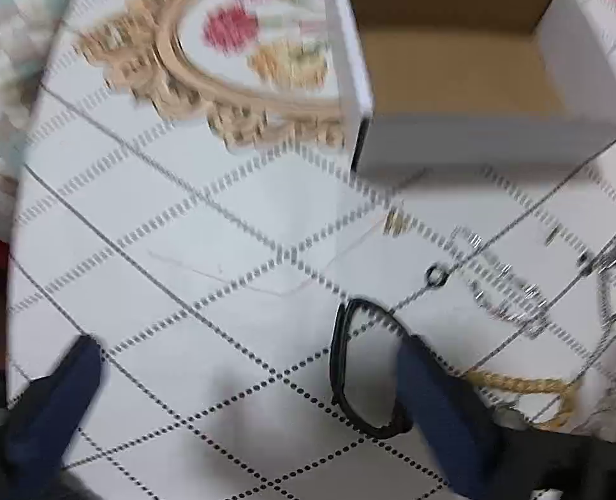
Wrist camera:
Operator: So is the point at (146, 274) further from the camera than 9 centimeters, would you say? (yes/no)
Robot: yes
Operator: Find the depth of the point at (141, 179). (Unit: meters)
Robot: 0.229 meters
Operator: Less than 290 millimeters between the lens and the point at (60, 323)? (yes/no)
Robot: yes
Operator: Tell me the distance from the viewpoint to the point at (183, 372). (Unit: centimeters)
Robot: 21.0 centimeters
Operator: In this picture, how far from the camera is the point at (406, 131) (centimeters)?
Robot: 17.8 centimeters
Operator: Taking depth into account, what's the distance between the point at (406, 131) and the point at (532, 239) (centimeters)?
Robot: 11.9 centimeters
